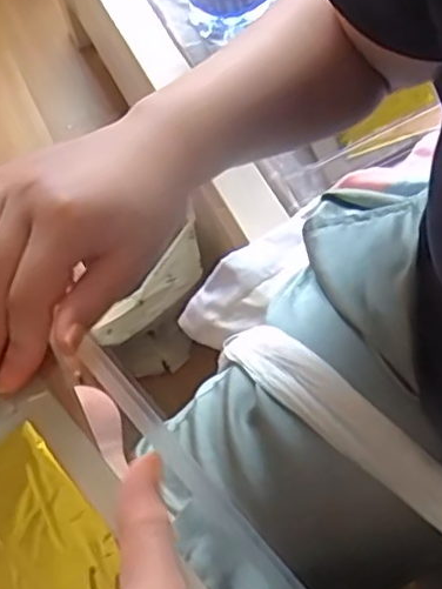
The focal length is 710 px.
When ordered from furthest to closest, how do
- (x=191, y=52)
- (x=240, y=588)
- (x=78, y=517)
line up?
1. (x=191, y=52)
2. (x=240, y=588)
3. (x=78, y=517)

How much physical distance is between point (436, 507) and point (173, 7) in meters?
0.664

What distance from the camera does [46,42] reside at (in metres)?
1.545

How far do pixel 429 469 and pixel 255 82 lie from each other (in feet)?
0.877

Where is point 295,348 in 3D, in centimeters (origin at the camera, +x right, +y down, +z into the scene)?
(5.4, 3.8, 51.6)

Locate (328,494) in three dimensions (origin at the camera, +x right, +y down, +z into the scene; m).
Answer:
(0.076, 0.139, 0.514)

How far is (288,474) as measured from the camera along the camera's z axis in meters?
0.511

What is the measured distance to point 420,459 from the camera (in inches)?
18.39

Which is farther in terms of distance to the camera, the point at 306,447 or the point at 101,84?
the point at 101,84

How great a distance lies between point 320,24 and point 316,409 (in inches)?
9.99

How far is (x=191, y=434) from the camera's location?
1.721 feet

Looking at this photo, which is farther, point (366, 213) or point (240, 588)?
point (366, 213)

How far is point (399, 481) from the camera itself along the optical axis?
0.465m

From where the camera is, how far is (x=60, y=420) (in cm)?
31.2

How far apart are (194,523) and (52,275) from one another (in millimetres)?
243

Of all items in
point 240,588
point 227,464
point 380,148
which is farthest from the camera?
point 380,148

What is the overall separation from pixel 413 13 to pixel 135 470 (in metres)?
0.280

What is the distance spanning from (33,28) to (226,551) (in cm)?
135.6

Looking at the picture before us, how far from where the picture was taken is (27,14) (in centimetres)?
150.5

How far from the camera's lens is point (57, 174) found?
12.57 inches

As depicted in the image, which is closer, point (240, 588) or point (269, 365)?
point (240, 588)

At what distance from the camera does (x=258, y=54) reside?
42.4 cm

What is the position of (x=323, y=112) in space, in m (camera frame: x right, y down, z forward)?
(0.065, -0.116, 0.441)
